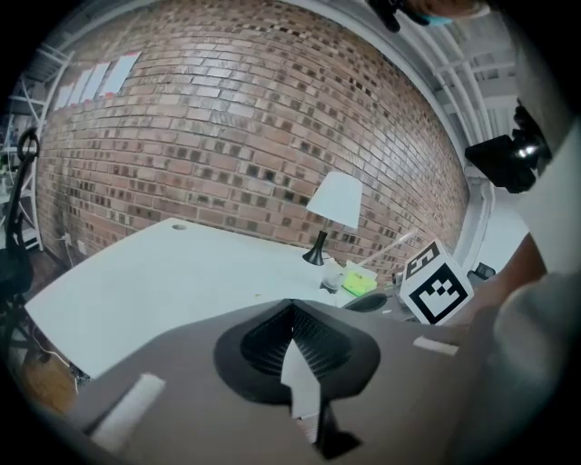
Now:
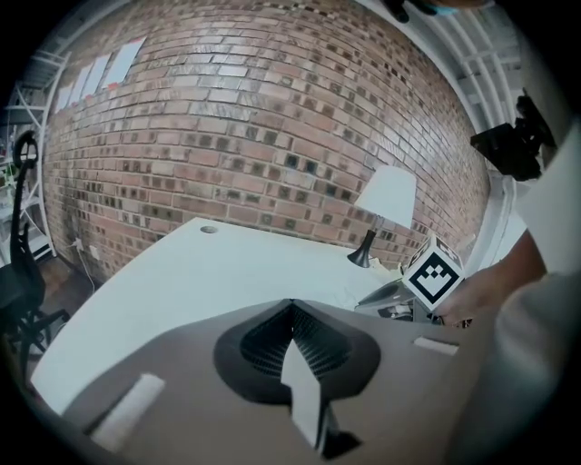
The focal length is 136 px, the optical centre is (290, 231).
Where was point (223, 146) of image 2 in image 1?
[196, 158]
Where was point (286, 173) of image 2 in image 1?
[248, 181]
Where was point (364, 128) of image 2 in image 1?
[321, 140]
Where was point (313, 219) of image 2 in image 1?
[273, 222]
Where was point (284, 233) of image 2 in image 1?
[247, 234]
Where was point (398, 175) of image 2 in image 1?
[343, 181]
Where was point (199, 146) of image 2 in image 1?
[176, 157]
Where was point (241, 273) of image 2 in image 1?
[193, 258]
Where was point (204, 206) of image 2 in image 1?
[178, 208]
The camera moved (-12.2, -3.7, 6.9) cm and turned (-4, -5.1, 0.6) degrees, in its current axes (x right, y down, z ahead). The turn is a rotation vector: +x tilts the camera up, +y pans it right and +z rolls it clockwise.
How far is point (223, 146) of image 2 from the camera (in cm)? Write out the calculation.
Same point in image 1: (196, 158)
Lens distortion: too large to triangulate
Depth ≈ 41.4 cm
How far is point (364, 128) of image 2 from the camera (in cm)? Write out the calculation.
Same point in image 1: (321, 140)
Lens distortion: too large to triangulate
Depth ≈ 46.2 cm
